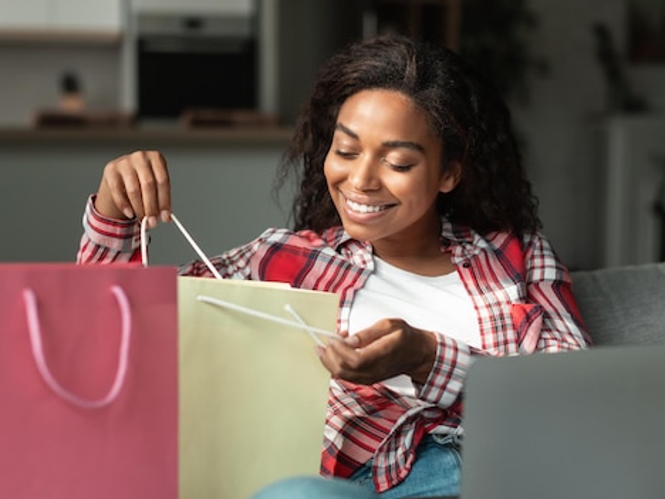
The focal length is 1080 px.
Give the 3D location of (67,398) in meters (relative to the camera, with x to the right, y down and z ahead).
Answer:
(-0.23, 0.13, 0.92)

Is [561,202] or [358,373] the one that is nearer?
[358,373]

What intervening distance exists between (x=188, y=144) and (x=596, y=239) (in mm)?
4490

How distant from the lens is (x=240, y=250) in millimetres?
1543

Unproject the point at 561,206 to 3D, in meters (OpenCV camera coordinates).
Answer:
(1.59, -0.30, 7.50)

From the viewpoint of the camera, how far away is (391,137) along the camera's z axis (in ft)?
4.62

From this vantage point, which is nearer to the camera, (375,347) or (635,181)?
(375,347)

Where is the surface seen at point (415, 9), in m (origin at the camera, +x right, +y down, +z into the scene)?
(0.49, -1.42, 6.40)

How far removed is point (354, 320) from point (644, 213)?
228 inches

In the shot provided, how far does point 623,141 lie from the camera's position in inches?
272

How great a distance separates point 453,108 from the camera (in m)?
1.48

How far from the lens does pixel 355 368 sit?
3.54ft

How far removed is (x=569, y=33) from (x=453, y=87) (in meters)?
6.17

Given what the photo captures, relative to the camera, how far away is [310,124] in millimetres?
1619

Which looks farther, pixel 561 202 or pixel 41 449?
pixel 561 202

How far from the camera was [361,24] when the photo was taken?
20.7ft

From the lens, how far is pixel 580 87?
7449mm

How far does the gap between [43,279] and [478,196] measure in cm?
84

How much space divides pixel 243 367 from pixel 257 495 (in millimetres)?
150

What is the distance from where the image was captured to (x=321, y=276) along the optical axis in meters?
1.51

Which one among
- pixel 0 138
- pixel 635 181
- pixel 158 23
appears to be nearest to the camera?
pixel 0 138

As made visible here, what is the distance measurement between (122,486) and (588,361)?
1.41 ft

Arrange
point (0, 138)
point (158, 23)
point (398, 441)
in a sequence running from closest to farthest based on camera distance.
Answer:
point (398, 441)
point (0, 138)
point (158, 23)
